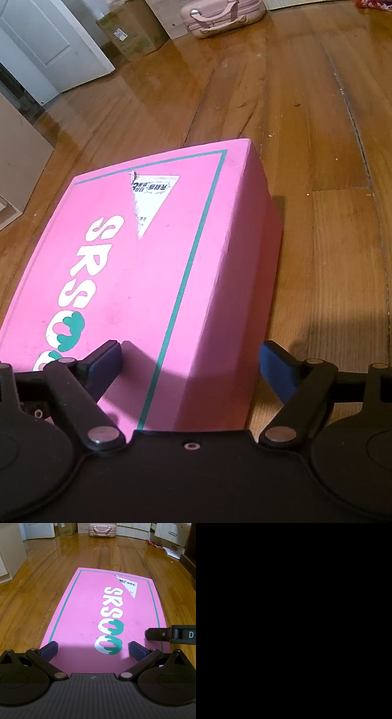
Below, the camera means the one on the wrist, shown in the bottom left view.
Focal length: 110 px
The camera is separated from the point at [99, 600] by 20 cm.
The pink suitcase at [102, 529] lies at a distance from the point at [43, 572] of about 74 cm.
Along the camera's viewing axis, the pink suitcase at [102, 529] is 78 cm out.
